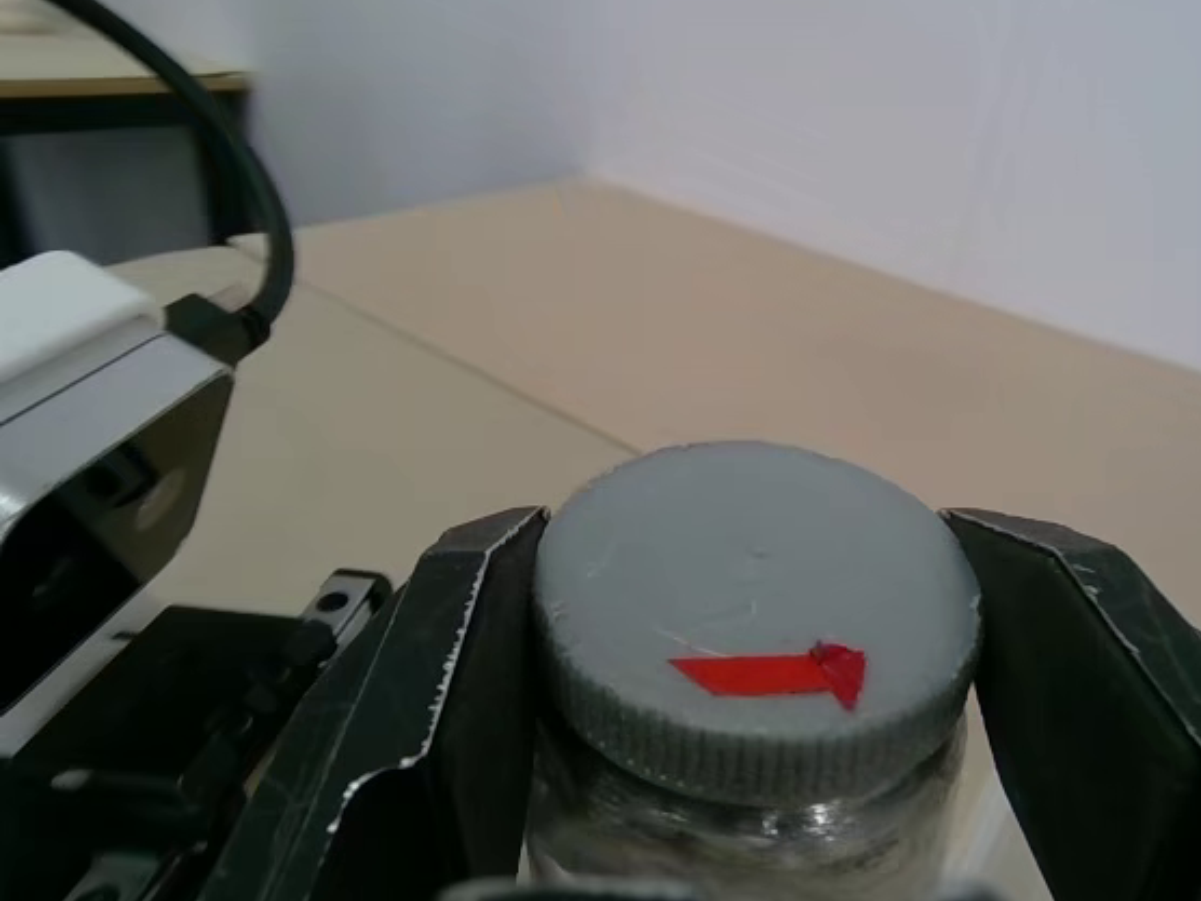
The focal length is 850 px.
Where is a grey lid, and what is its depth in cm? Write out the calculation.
Position in the image: (731, 549)
Edges: (541, 624), (977, 624)
Apparent span = 977 - 541 = 436 px
Physical span ~ 4.1 cm
Distance = focal length * physical span / apparent span = 850 * 4.1 / 436 = 8.0 cm
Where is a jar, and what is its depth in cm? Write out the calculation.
Position in the image: (761, 614)
Edges: (548, 694), (961, 705)
Apparent span = sqrt((961 - 548)**2 + (705 - 694)**2) = 413 px
Physical span ~ 3.8 cm
Distance = focal length * physical span / apparent span = 850 * 3.8 / 413 = 7.8 cm
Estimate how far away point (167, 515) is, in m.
0.15
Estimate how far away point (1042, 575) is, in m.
0.08
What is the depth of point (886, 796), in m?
0.08
